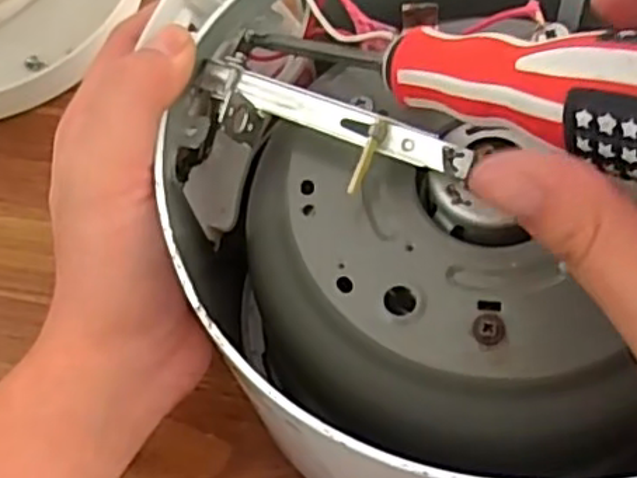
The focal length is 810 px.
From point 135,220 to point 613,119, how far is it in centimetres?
14.1

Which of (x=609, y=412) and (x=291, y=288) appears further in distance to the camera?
(x=291, y=288)

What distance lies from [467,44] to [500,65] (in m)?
0.015

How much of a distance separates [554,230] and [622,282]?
0.71 inches

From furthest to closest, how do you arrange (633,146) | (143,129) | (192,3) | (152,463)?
(152,463) → (192,3) → (143,129) → (633,146)

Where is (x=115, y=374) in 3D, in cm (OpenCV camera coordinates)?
(-6.6, 4.4, 26.6)

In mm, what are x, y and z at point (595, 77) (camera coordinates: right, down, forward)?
(66, -39, 192)

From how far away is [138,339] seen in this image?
10.36 inches

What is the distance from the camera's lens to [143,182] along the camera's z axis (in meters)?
0.251

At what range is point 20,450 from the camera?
25.7cm

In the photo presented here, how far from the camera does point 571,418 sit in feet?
0.764

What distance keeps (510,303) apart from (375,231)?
4.8cm

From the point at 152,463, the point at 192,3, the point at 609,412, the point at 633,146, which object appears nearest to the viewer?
the point at 633,146

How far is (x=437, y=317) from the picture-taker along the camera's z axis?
24.7 centimetres

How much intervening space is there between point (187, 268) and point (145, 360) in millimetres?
50

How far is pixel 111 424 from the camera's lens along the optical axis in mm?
270

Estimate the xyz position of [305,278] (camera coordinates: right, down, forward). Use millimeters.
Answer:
(-4, 12, 260)

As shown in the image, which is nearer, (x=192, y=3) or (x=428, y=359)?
(x=428, y=359)

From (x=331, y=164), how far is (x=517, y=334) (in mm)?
84

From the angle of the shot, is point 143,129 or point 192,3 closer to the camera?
point 143,129

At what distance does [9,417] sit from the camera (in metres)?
0.258

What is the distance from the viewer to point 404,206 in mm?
266

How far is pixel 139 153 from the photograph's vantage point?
25.2 cm
